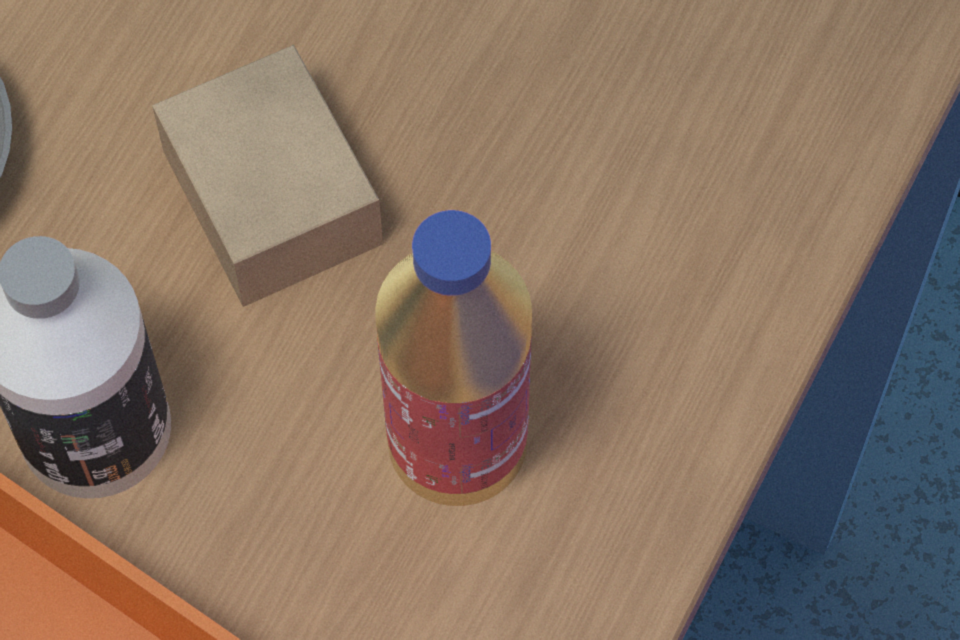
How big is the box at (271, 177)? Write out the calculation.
True span ≈ 10.1 cm
Edges: (221, 75), (319, 272)
Apparent span = sqrt((319 - 221)^2 + (272 - 75)^2) = 220 px
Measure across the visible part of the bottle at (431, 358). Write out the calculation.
True span ≈ 6.1 cm
Edges: (379, 358), (530, 358)
Apparent span = 530 - 379 = 151 px
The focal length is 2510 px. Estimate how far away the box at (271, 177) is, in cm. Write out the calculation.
Distance from the camera = focal length * true span / apparent span = 2510 * 10.1 / 220 = 115.2 cm
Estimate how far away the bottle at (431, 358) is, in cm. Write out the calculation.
Distance from the camera = focal length * true span / apparent span = 2510 * 6.1 / 151 = 101.4 cm
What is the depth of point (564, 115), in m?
1.199
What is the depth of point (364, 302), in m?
1.158
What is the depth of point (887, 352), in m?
1.610
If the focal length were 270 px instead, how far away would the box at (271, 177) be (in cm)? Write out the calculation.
Distance from the camera = focal length * true span / apparent span = 270 * 10.1 / 220 = 12.4 cm
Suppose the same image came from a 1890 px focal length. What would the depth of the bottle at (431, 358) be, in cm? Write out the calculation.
Distance from the camera = focal length * true span / apparent span = 1890 * 6.1 / 151 = 76.4 cm
